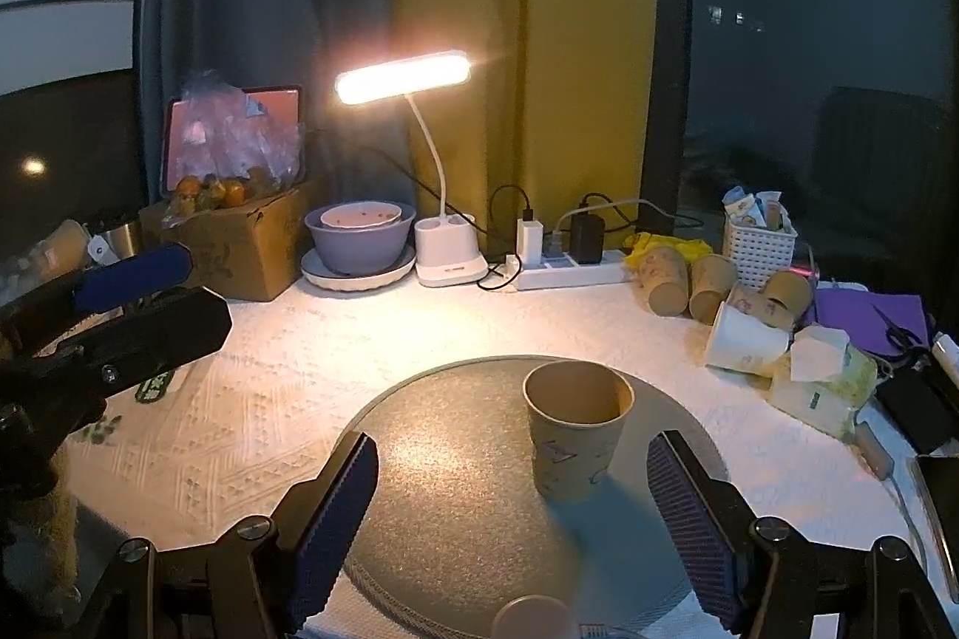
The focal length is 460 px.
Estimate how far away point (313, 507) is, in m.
0.083
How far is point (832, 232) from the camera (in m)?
0.783
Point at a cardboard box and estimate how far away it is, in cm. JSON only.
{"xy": [245, 250], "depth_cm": 52.4}
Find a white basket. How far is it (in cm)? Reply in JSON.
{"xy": [754, 250], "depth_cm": 55.4}
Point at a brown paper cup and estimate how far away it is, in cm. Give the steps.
Position in the image: (577, 403)
Edge pixels: (575, 360), (590, 494)
Apparent span = √((590 - 575)² + (494 - 360)²) = 135 px
Physical span ≈ 9.5 cm
Distance from the camera = focal length · physical span / apparent span = 460 · 9.5 / 135 = 32.4 cm
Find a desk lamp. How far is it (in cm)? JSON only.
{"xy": [446, 239], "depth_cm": 64.8}
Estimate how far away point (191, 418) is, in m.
0.355
